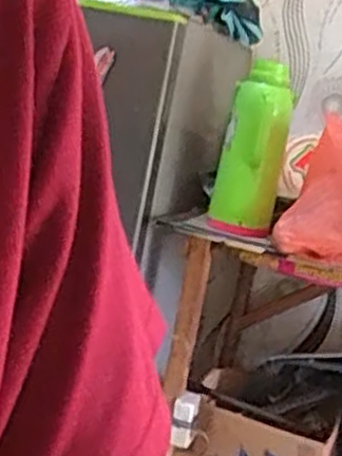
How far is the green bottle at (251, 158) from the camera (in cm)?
166.6
